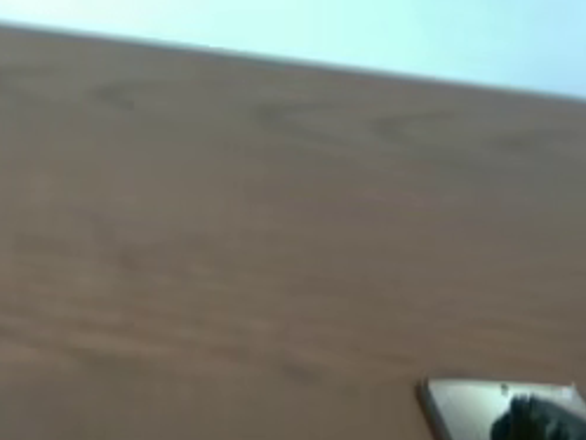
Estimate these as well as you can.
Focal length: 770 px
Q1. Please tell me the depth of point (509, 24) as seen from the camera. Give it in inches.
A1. 26 inches

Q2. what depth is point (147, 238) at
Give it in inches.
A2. 16 inches

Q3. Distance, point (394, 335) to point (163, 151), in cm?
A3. 18 centimetres

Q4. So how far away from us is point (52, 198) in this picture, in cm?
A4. 40 centimetres

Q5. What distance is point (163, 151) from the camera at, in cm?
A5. 47 centimetres

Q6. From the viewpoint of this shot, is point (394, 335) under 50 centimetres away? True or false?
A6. True

